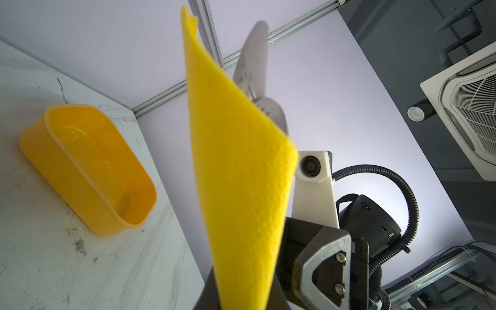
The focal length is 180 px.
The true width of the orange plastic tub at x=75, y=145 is 16.2 cm.
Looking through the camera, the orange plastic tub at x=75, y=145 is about 36.1 cm away.
